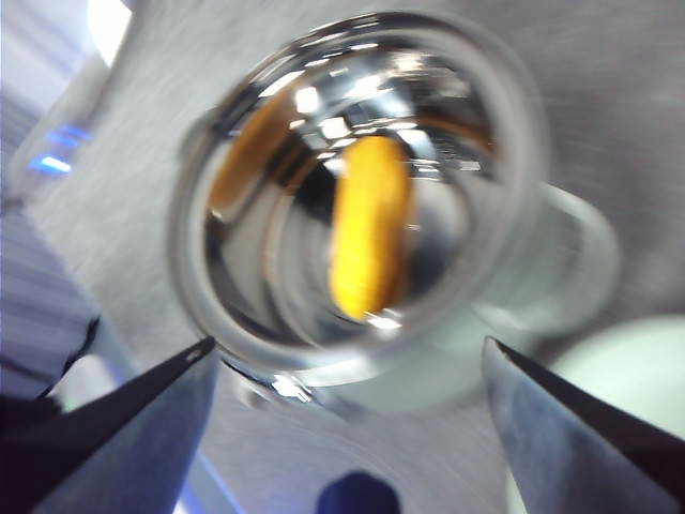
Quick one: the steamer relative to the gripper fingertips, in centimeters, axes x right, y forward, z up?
(-9.9, 19.0, 5.3)
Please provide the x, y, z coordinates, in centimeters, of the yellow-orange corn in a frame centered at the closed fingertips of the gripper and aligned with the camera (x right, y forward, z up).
(1.3, 17.8, 4.5)
